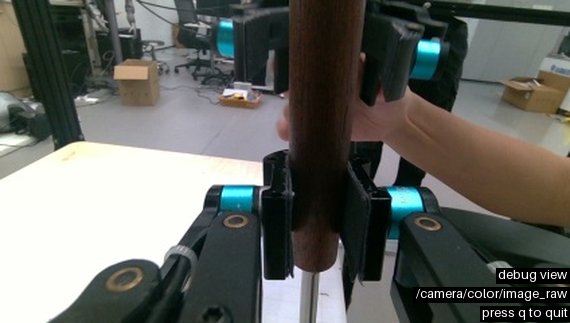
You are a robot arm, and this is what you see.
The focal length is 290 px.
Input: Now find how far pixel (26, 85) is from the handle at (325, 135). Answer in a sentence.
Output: In the real scene, the handle at (325, 135) and pixel (26, 85) are separated by 330.4 cm, point to point.
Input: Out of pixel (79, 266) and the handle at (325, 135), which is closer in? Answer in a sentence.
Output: Out of pixel (79, 266) and the handle at (325, 135), closest to the camera is the handle at (325, 135).
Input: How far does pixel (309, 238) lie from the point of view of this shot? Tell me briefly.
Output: Pixel (309, 238) is at a depth of 9.0 cm.
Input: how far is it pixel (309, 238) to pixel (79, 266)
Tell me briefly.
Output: Going straight from pixel (309, 238) to pixel (79, 266) covers 36.8 cm.
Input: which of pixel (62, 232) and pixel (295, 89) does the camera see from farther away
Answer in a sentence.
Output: Of pixel (62, 232) and pixel (295, 89), the camera is farther from pixel (62, 232).
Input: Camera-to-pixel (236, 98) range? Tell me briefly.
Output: The distance from the camera to pixel (236, 98) is 287.8 cm.
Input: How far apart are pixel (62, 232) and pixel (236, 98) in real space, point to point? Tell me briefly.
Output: The estimated distance from pixel (236, 98) to pixel (62, 232) is 259.6 cm.
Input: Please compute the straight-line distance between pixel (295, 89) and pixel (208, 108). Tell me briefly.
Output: Straight-line distance, pixel (295, 89) to pixel (208, 108): 288.0 cm.
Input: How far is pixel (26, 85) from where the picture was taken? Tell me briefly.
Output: Along the camera's viewing axis, pixel (26, 85) is 245.5 cm out.
